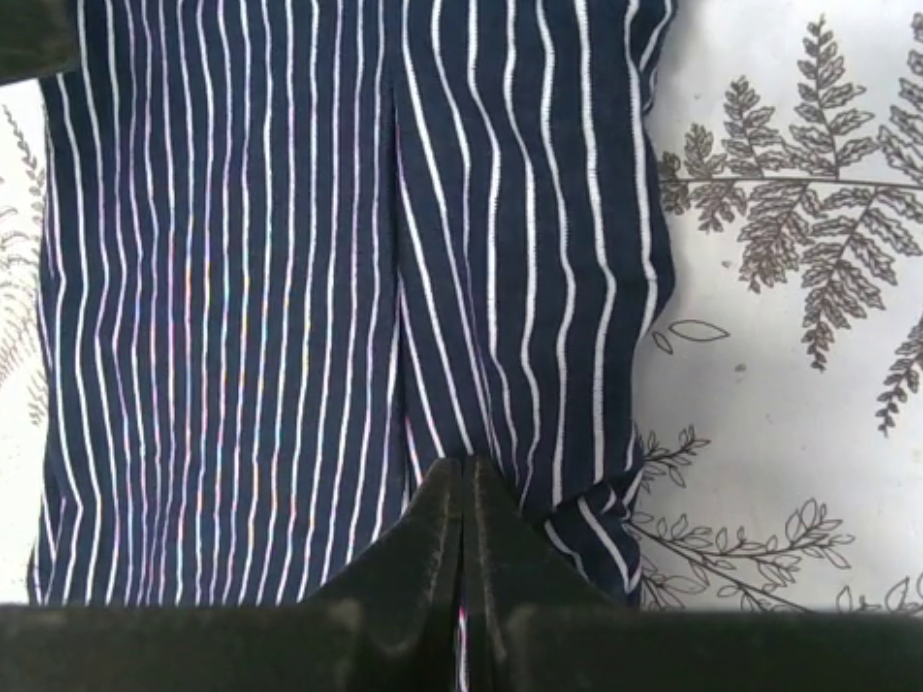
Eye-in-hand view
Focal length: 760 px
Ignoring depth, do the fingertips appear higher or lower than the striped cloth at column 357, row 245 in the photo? lower
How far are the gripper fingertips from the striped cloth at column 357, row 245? 5.0 cm
